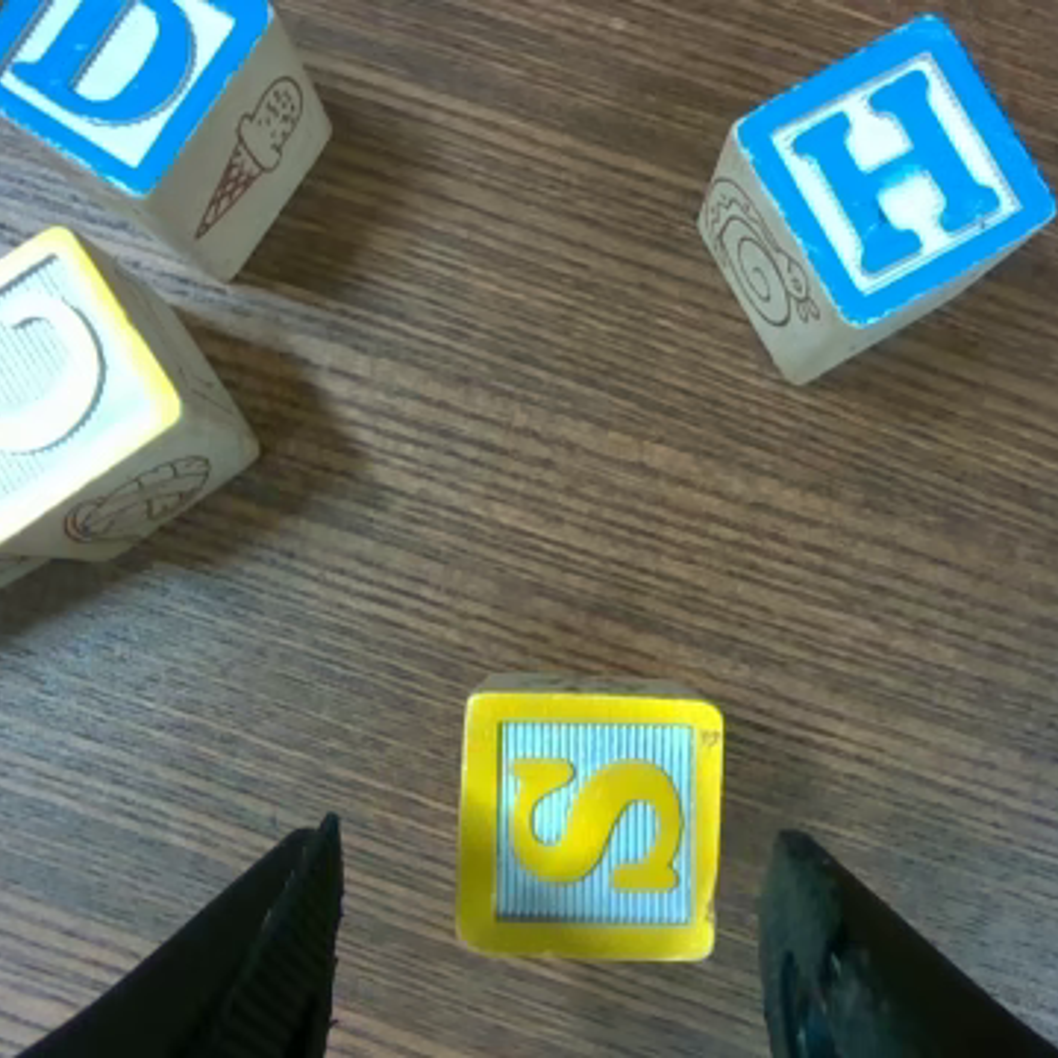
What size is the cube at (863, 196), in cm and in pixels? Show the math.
Physical span ≈ 3.1 cm
Edges: (797, 87), (932, 308)
Span in the image = √((932 - 797)² + (308 - 87)²) = 259 px
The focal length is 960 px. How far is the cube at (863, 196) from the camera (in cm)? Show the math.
Distance from the camera = focal length · physical span / span in the image = 960 · 3.1 / 259 = 11.5 cm
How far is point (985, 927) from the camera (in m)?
0.136
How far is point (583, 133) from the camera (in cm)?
14.7
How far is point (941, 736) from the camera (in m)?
0.139
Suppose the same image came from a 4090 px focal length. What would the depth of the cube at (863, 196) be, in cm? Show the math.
Distance from the camera = focal length · physical span / span in the image = 4090 · 3.1 / 259 = 49.0 cm
